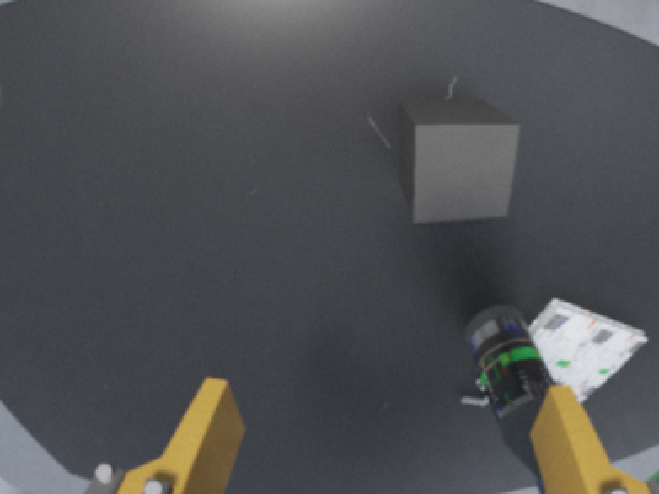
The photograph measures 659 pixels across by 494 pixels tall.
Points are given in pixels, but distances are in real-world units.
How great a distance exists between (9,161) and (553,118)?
407mm

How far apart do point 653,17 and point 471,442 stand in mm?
1152

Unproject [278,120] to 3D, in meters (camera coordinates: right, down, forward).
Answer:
(-0.032, -0.075, 0.222)

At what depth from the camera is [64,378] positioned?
0.387 m

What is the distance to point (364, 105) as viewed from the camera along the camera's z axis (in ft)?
0.709

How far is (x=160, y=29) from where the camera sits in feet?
0.618

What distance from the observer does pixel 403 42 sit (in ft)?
0.636

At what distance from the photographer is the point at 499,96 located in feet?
0.686

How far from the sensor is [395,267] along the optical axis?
0.284 m

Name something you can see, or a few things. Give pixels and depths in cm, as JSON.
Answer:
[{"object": "book", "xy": [582, 346], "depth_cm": 33.3}, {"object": "bottle", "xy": [511, 380], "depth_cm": 24.9}, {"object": "cube", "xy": [455, 159], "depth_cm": 17.9}]

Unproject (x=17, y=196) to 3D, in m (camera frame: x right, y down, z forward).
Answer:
(-0.262, -0.037, 0.249)

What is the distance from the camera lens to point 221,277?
0.951ft

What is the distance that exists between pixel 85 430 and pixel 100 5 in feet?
1.840

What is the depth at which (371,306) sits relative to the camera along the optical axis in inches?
12.04
